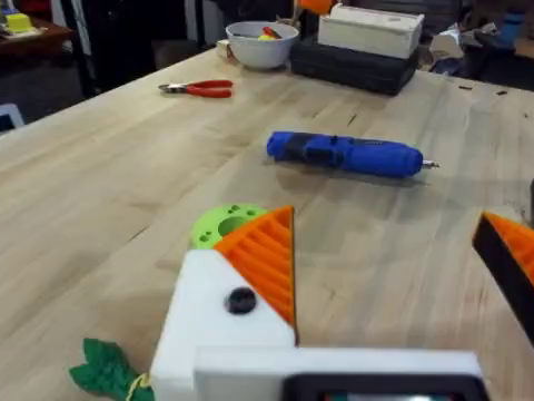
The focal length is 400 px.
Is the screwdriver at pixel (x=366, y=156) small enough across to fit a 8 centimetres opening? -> yes
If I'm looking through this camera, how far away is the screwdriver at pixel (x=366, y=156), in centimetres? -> 51.8 centimetres
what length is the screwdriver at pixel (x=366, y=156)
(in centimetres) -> 23.6 centimetres
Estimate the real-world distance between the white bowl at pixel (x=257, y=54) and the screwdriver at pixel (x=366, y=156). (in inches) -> 16.6 inches
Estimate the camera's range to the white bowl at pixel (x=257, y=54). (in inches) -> 32.3 inches
